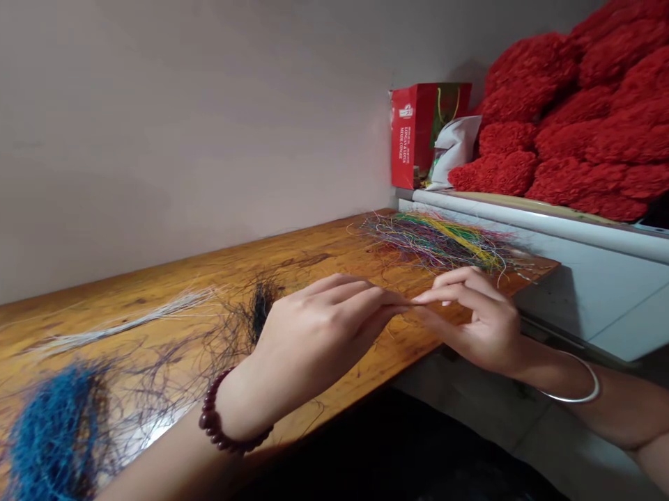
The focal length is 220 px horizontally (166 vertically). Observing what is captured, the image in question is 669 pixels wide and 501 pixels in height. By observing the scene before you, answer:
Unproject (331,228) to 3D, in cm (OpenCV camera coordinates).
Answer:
(-0.7, -10.8, 84.2)

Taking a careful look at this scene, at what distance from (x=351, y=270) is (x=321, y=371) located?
0.448m

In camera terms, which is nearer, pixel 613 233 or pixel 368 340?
pixel 368 340

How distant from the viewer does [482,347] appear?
160 mm

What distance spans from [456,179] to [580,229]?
392 mm

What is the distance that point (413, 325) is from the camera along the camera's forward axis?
1.288ft

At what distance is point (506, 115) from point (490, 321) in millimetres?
816

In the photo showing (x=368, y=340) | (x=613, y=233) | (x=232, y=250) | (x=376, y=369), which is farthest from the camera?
(x=232, y=250)

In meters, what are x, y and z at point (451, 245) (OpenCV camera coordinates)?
(0.299, -0.019, 0.524)

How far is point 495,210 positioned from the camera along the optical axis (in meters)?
0.601

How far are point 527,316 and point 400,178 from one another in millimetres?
835

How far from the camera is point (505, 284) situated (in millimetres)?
445

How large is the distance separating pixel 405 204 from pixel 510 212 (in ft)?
1.488

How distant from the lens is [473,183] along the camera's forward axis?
66.4cm

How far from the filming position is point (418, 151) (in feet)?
2.522

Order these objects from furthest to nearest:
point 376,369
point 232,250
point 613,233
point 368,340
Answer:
point 232,250, point 613,233, point 376,369, point 368,340

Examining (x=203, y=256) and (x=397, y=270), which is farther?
(x=203, y=256)

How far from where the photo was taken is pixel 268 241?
81.8 centimetres

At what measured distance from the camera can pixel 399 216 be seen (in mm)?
709

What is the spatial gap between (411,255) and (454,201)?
0.332 metres

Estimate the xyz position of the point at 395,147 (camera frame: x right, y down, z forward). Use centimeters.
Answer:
(23.8, -52.4, 83.0)

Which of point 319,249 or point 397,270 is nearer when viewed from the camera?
point 397,270

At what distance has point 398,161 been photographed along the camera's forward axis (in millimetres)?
857
